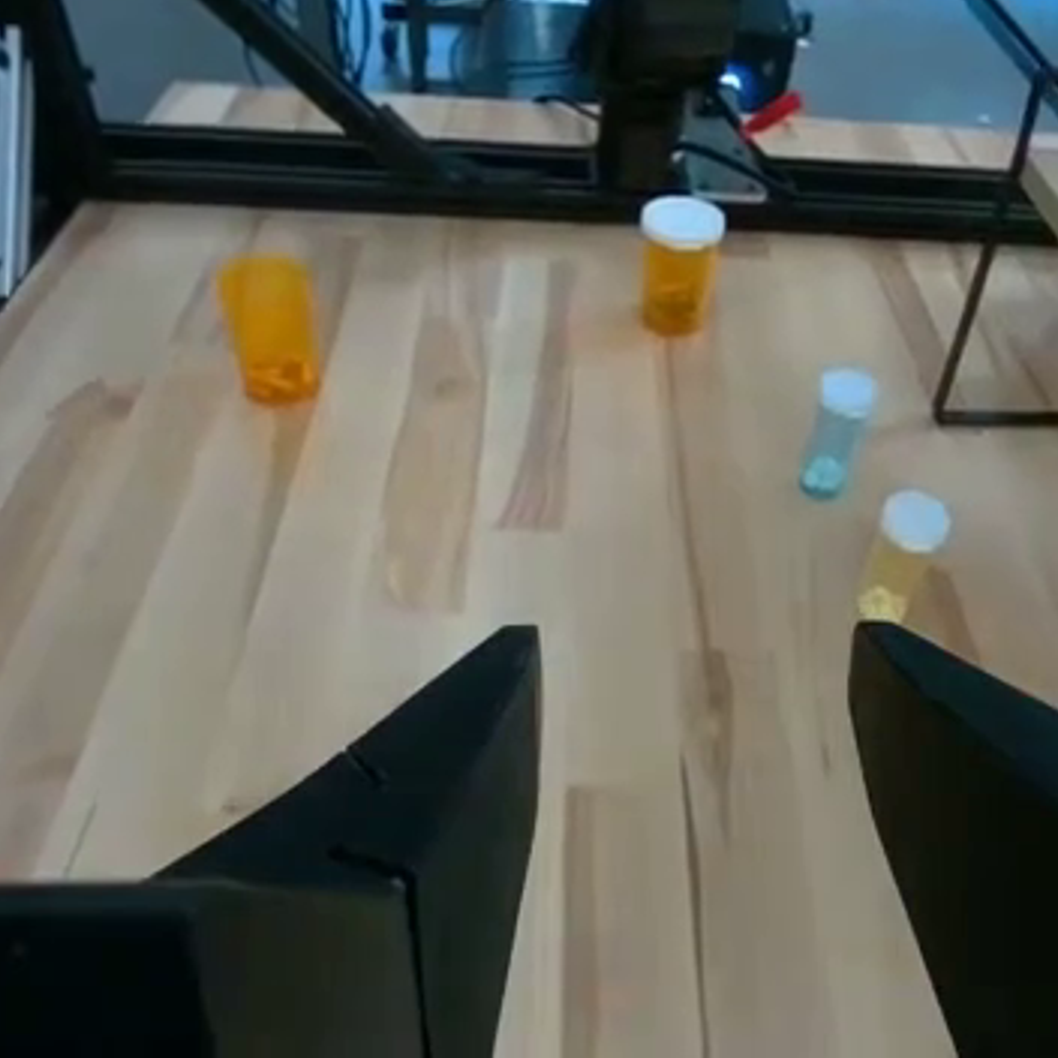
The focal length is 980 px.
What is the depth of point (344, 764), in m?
0.073
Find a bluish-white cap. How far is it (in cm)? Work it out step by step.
Position in the image: (680, 220)
Endpoints: (641, 222), (725, 222)
Apparent size = 725 - 641 = 84 px
Actual size ≈ 4.7 cm
Distance = focal length * actual size / apparent size = 980 * 4.7 / 84 = 54.8 cm
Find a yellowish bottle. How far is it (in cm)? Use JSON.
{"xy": [915, 521], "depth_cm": 38.5}
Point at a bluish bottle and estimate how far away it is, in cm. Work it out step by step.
Position in the image: (849, 386)
Endpoints: (825, 497), (853, 370)
Apparent size = sqrt((853 - 825)^2 + (497 - 370)^2) = 130 px
Actual size ≈ 6.4 cm
Distance = focal length * actual size / apparent size = 980 * 6.4 / 130 = 48.2 cm
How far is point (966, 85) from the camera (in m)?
3.139
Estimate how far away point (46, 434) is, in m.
0.470
